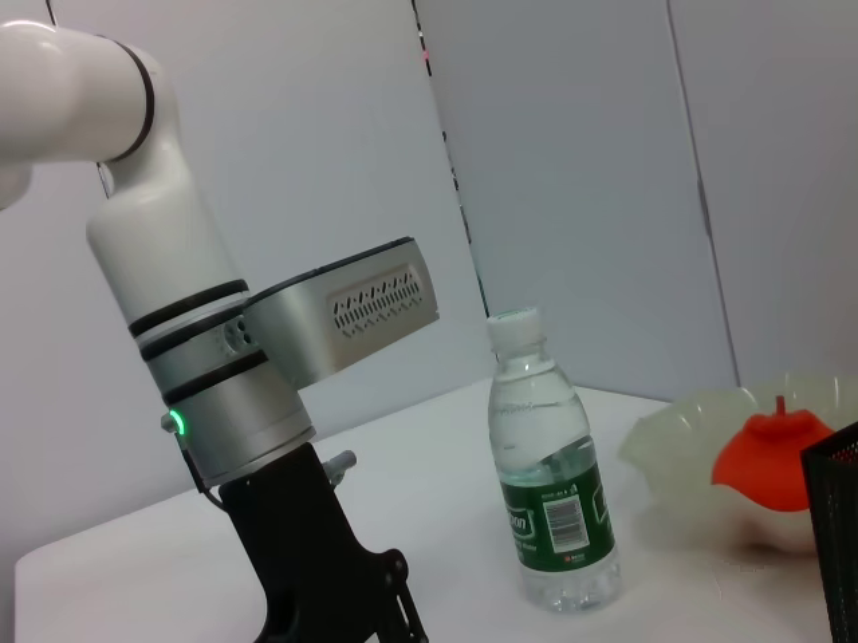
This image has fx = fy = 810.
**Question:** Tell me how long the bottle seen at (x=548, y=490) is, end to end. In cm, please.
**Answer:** 17.9

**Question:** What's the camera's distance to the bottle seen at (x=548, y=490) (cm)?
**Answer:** 46.3

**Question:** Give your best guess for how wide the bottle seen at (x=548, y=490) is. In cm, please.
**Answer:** 5.8

